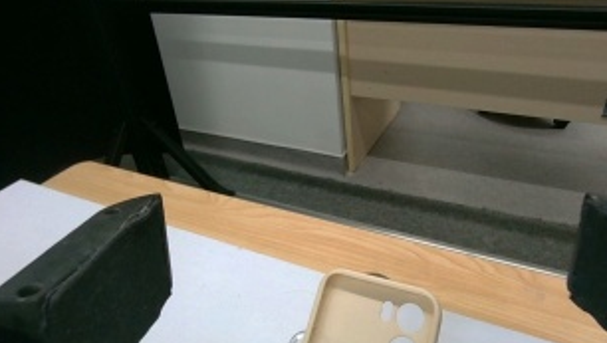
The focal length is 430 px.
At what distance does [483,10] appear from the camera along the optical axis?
876 mm

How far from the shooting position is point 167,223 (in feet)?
1.861

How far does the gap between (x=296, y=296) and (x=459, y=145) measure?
5.126 ft

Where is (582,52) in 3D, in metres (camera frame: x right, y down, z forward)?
(0.741, -0.317, 1.101)

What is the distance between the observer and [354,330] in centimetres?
27.5

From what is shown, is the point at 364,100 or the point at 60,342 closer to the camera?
the point at 60,342

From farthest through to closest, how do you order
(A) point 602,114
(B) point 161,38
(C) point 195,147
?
(C) point 195,147 > (B) point 161,38 > (A) point 602,114

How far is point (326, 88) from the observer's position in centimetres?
154.1

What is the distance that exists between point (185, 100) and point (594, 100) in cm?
153.8

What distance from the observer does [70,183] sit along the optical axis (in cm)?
67.8

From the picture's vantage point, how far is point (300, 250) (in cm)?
49.4

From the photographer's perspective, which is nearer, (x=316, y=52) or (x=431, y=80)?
(x=431, y=80)

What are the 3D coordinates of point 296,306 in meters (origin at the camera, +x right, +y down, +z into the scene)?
(-0.006, 0.126, 0.400)

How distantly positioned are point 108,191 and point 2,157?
975 mm

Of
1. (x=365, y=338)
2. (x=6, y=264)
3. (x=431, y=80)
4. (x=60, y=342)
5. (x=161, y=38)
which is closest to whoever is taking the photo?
(x=60, y=342)

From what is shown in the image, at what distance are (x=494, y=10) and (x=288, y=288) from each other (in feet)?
2.455

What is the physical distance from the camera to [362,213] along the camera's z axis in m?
1.527

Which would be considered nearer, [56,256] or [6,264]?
[56,256]

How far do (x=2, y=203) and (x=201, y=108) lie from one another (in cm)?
133.6

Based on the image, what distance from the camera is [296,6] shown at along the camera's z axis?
1085mm

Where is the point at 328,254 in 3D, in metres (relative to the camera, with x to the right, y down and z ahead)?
(0.029, 0.094, 0.482)

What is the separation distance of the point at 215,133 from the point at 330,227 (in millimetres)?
1523

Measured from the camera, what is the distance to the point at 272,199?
1669 millimetres
